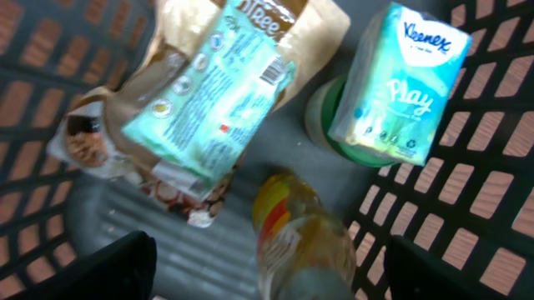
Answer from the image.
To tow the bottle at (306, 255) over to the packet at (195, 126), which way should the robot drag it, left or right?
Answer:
Left.
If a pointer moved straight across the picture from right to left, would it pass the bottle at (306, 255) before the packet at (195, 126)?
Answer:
Yes.
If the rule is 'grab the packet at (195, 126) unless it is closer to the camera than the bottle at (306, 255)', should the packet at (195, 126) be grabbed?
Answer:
Yes.
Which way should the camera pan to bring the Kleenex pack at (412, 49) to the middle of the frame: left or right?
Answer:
Right.
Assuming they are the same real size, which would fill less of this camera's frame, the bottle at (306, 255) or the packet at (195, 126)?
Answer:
The packet.
